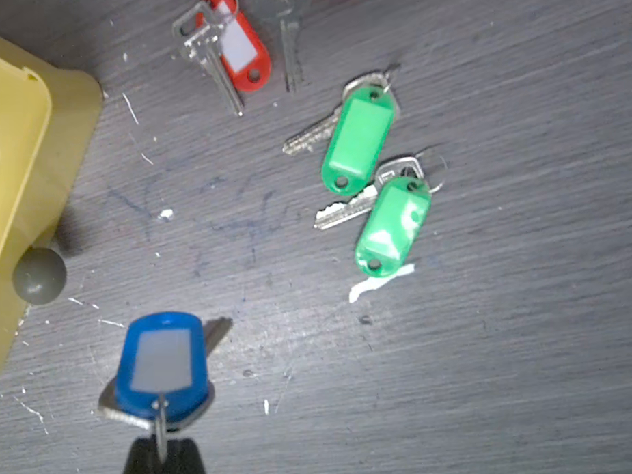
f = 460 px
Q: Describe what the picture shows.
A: A gripper holds a key with a blue tag by its ring above a dark, streaked surface where other keys with green and red tags lie near a yellow object with a dark round knob.
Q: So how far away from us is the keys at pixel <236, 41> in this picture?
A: 0.21 meters
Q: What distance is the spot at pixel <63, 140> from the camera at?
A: 0.19 meters
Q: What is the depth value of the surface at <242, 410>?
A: 0.27 meters
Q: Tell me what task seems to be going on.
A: Picking up tagged keys
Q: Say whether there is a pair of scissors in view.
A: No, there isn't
